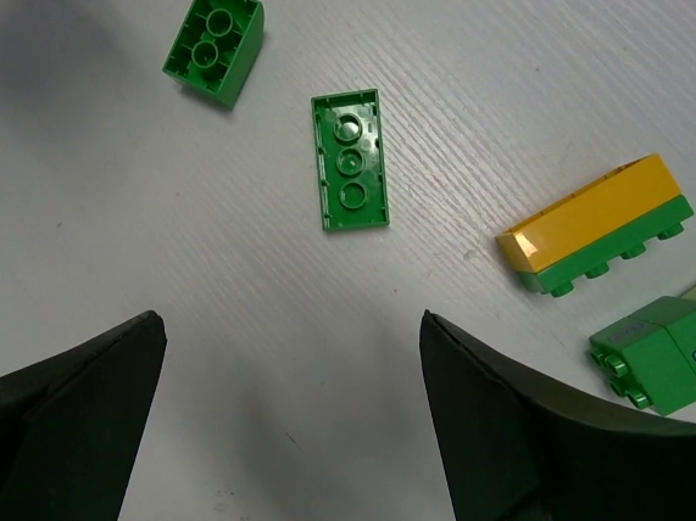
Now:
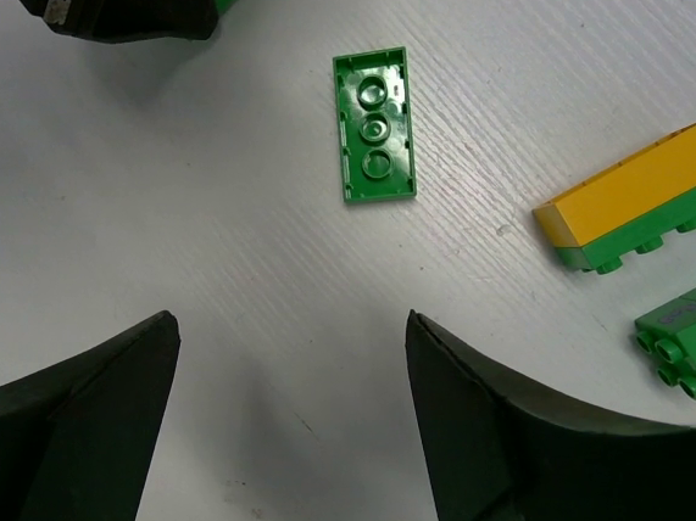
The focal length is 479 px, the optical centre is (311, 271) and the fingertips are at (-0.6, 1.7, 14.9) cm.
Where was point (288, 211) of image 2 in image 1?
[271, 238]
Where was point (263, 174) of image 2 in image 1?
[248, 204]
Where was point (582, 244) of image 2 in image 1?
[537, 270]
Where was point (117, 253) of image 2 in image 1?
[111, 275]
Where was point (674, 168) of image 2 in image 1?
[617, 202]
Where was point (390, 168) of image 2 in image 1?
[365, 199]
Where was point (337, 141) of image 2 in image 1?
[317, 174]
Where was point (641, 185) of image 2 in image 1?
[589, 217]
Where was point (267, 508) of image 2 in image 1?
[256, 516]
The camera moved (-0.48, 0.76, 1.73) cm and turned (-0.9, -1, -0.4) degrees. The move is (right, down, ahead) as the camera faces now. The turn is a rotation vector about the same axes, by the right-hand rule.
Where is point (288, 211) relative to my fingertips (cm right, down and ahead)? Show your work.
Same point in image 1: (271, 238)
Lens distortion: small
With the camera's turn undone = (271, 238) rotated by (0.9, 1, 0.4) degrees = (280, 230)
Parallax in y = 230 − 211 = 19 px
Pixels from centre = 230 − 271 = -41 px
Depth = (focal length × move down − pixels from centre × move ahead) ÷ parallax = (479 × 0.76 − (-41) × 1.73) ÷ 19 = (364.04 − (-70.93)) ÷ 19 = 434.97 ÷ 19 = 22.9 cm
Right of the camera = (x − centre x) × depth ÷ focal length = (288 − 311) × 22.9 ÷ 479 = -1.1 cm
Down from the camera = (y − centre y) × depth ÷ focal length = (211 − 271) × 22.9 ÷ 479 = -2.9 cm
Offset = (right, down, depth) − fingertips = (-1.1, -2.9, 22.9) − (-0.6, 1.7, 14.9) = (-0.5, -4.6, 8.0) cm
If I closed now, would that point be between the fingertips? no
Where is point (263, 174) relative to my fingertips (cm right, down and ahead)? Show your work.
Same point in image 1: (248, 204)
Lens distortion: small
With the camera's turn undone = (248, 204) rotated by (0.9, 1, 0.4) degrees = (257, 196)
Parallax in y = 196 − 174 = 22 px
Pixels from centre = 196 − 271 = -75 px
Depth = (focal length × move down − pixels from centre × move ahead) ÷ parallax = (479 × 0.76 − (-75) × 1.73) ÷ 22 = (364.04 − (-129.75)) ÷ 22 = 493.79 ÷ 22 = 22.4 cm
Right of the camera = (x − centre x) × depth ÷ focal length = (263 − 311) × 22.4 ÷ 479 = -2.2 cm
Down from the camera = (y − centre y) × depth ÷ focal length = (174 − 271) × 22.4 ÷ 479 = -4.5 cm
Offset = (right, down, depth) − fingertips = (-2.2, -4.5, 22.4) − (-0.6, 1.7, 14.9) = (-1.6, -6.2, 7.5) cm
If I closed now, would that point be between the fingertips? no
